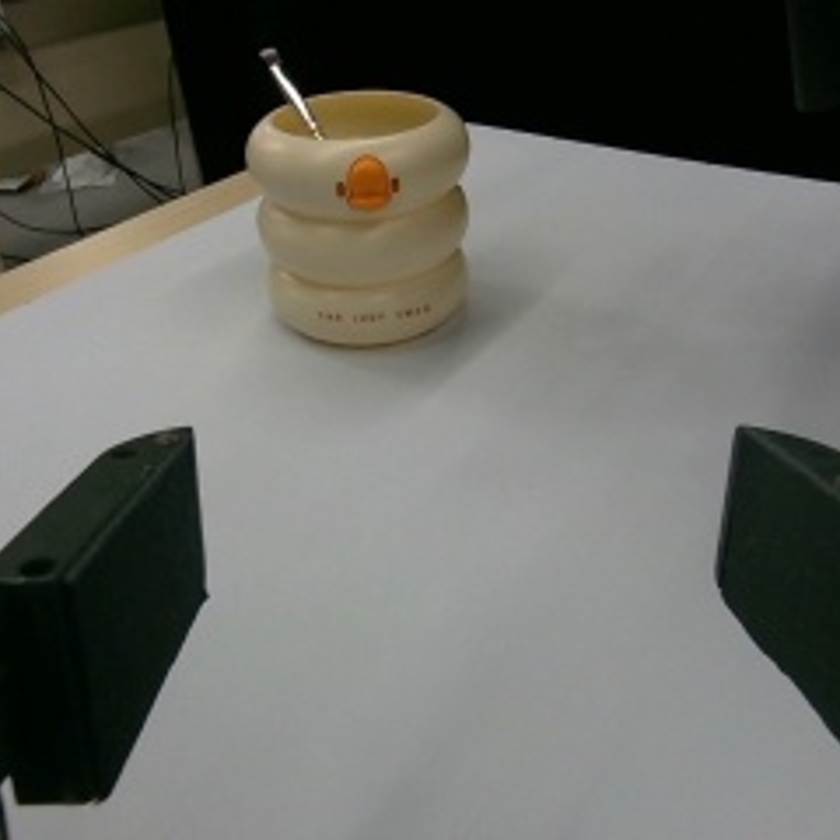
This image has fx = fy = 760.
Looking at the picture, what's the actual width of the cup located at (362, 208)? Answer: ~0.098 m
